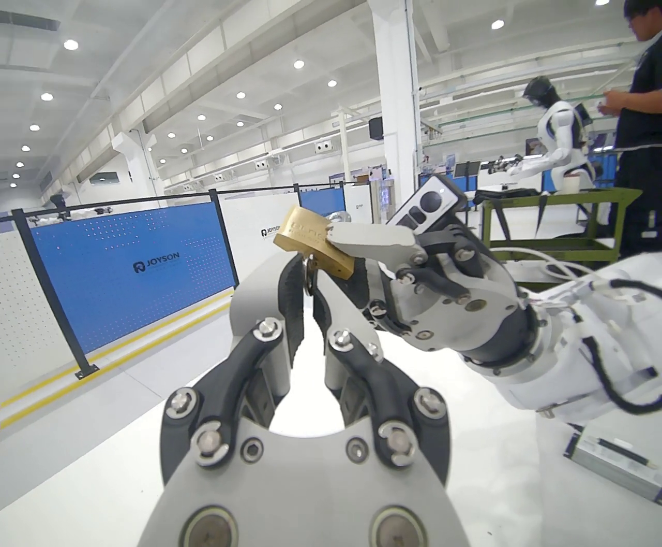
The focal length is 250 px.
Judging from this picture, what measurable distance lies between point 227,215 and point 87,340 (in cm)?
160.7

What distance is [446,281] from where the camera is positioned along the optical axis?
0.131m

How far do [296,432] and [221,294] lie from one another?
2405 millimetres

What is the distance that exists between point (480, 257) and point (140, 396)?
5.858 ft

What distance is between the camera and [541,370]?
16.6cm

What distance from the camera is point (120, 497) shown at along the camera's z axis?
0.996 ft

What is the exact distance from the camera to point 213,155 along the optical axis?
7670 mm

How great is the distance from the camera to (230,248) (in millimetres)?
2647

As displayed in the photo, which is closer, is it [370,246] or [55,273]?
[370,246]

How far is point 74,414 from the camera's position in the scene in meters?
1.252

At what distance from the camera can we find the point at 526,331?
0.537ft

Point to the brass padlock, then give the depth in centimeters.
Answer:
[305, 236], 13.0 centimeters

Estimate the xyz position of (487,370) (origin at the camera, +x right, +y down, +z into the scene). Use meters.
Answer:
(0.134, 0.072, 0.184)

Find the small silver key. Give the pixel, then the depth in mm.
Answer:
(311,266), 133 mm

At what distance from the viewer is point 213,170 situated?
285.45 inches

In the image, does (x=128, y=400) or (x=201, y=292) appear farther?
(x=201, y=292)

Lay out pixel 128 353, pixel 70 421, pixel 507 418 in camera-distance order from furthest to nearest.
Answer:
pixel 128 353
pixel 70 421
pixel 507 418

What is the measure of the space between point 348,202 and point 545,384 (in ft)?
15.628

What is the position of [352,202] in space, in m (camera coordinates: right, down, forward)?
(0.770, -1.442, 4.795)
